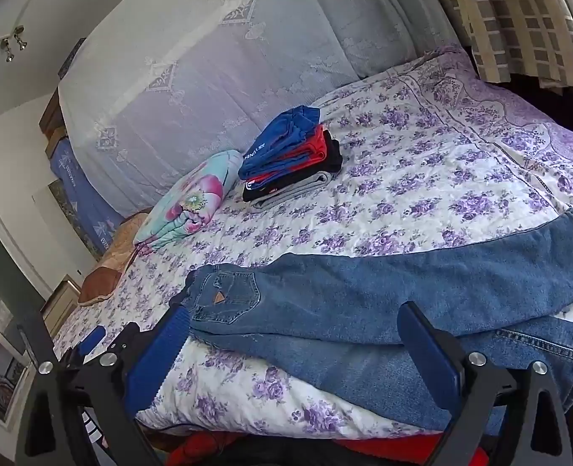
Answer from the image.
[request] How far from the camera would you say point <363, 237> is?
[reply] About 41 centimetres
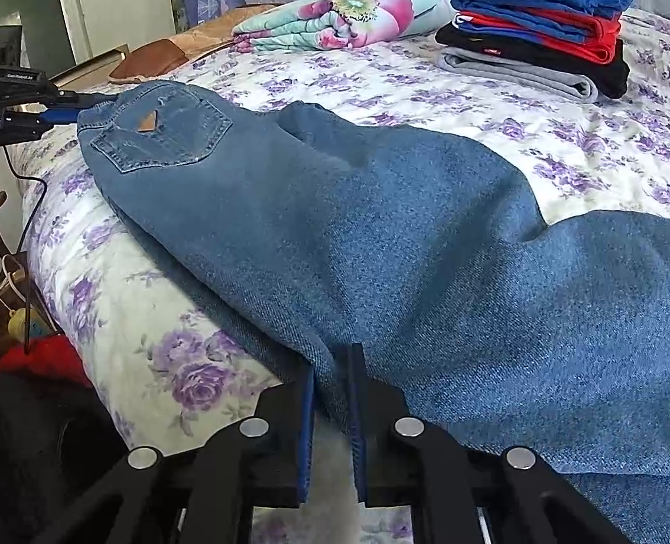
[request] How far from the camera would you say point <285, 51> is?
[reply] About 67 centimetres
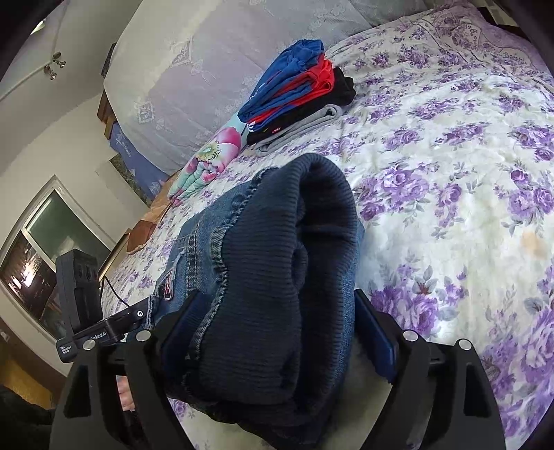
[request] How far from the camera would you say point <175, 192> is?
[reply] About 84 centimetres
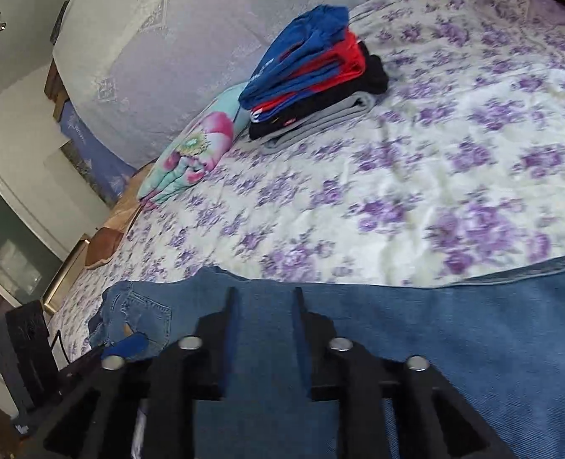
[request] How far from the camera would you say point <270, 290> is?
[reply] About 19 centimetres
